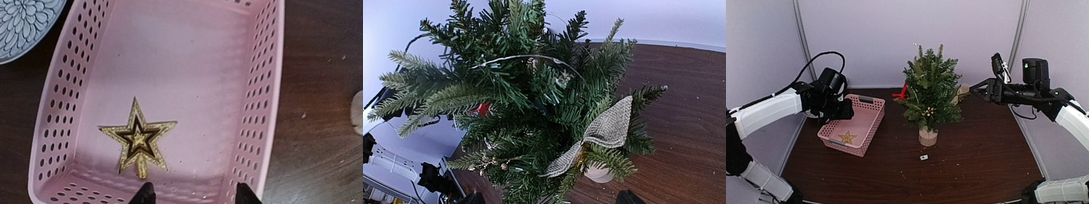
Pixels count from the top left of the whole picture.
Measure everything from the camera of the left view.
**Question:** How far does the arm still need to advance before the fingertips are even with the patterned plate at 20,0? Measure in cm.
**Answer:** 21.5 cm

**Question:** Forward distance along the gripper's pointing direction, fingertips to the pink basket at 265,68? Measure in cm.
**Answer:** 13.7 cm

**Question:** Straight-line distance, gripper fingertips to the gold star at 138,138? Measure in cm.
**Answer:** 16.4 cm

